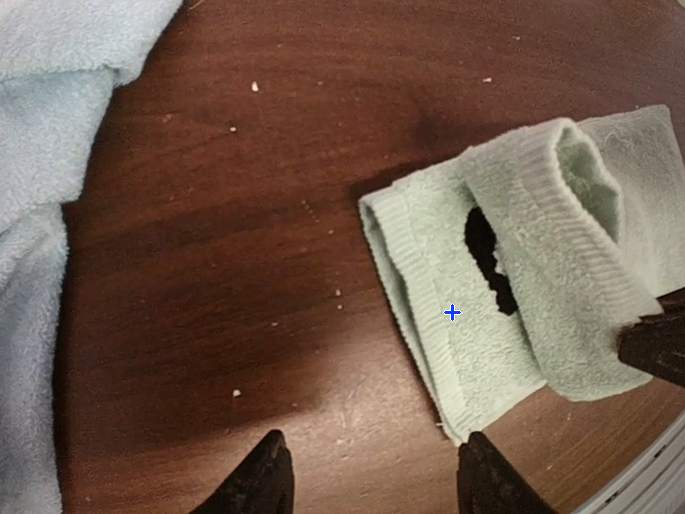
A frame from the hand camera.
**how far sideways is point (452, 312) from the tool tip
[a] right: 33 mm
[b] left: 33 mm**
[a] right: 33 mm

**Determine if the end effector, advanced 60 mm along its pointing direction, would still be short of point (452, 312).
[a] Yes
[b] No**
[a] Yes

